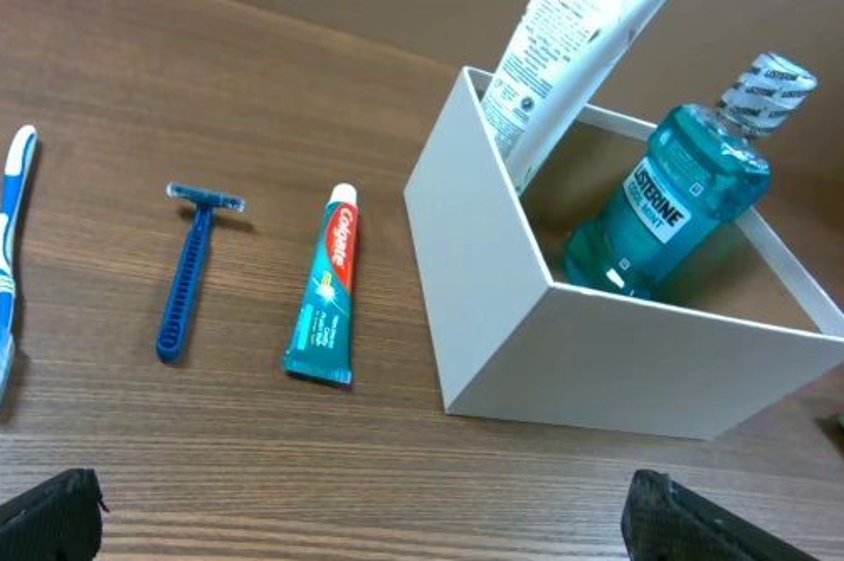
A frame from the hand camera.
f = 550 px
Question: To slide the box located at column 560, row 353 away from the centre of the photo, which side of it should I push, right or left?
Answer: left

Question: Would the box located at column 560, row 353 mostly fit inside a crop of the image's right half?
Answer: yes

